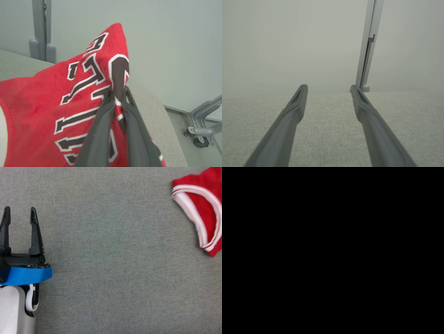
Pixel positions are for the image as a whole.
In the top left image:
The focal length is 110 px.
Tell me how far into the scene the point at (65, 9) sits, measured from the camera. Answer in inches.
Around 15.7 inches
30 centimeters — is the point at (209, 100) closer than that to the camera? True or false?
False
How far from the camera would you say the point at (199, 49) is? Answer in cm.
Around 48.3 centimeters
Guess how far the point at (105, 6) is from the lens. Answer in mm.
Around 388 millimeters
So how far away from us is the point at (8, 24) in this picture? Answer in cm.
Around 43.4 centimeters
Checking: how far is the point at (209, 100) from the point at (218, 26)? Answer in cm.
Around 57.8 centimeters
